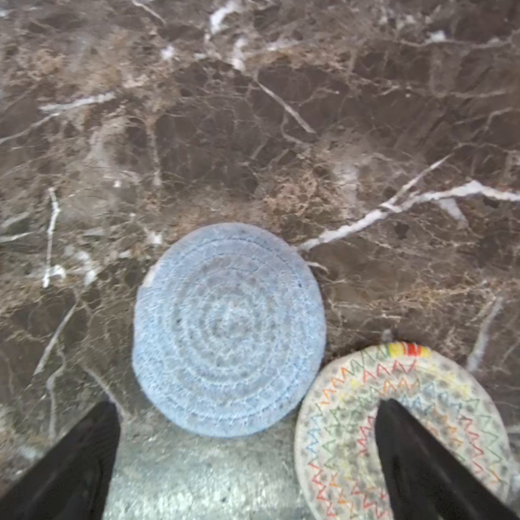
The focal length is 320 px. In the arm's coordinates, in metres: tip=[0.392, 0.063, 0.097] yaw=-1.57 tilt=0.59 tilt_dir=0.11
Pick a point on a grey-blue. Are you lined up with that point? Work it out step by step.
Grey-blue: at (229, 329)
Where the gripper would land: (251, 355)
Gap right in the picture ≈ -0.012 m
Gap up in the picture ≈ 0.013 m
Picture right, in the arm's axes = (cos(yaw), sin(yaw)) = (cos(-1.57), sin(-1.57)) = (0.001, -1.000)
Picture up, in the arm's axes = (-sin(yaw), cos(yaw)) = (1.000, 0.001)
Move = gap right × picture right + gap up × picture up = -0.012 × (0.001, -1.000) + 0.013 × (1.000, 0.001) = (0.013, 0.012) m
Goal = tip + move = (0.392, 0.063) + (0.013, 0.012) = (0.405, 0.075) m
Length of the move = √(0.013² + 0.012²) = 0.018 m
Lined up (within 0.02 m)? 0.018 < 0.02, so yes
